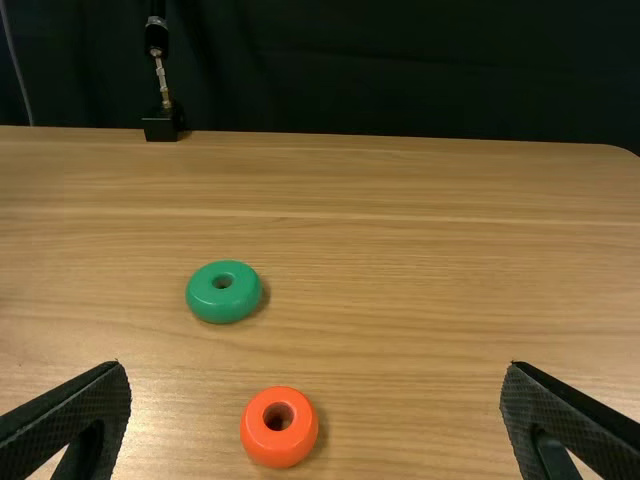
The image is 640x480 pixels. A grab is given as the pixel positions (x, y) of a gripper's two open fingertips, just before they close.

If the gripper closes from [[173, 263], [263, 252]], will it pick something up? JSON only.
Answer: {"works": false, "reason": "misses"}

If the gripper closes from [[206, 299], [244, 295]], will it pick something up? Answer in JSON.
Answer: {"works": false, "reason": "too_narrow"}

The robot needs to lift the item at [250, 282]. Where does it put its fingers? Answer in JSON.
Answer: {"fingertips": [[173, 307], [274, 288]]}

